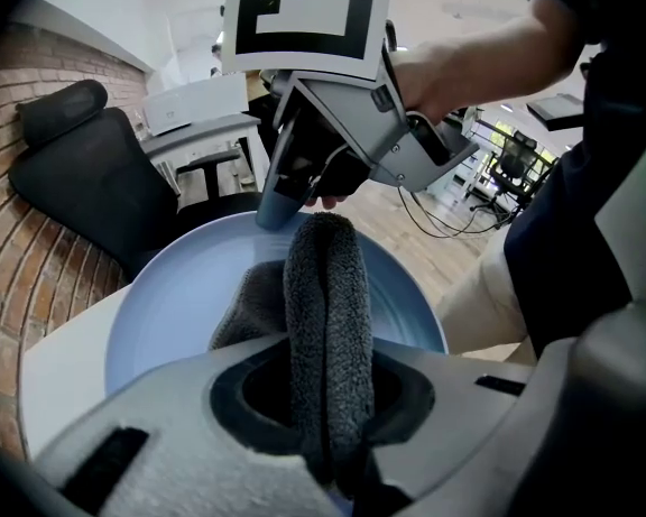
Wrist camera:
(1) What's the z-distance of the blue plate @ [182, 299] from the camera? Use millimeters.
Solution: 131
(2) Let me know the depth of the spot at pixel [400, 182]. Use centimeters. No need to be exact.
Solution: 10
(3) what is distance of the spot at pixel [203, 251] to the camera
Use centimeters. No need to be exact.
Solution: 14
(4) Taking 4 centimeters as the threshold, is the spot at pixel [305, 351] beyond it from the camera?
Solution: yep
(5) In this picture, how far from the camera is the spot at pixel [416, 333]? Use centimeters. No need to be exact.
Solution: 12
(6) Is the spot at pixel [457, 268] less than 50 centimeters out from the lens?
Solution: nope
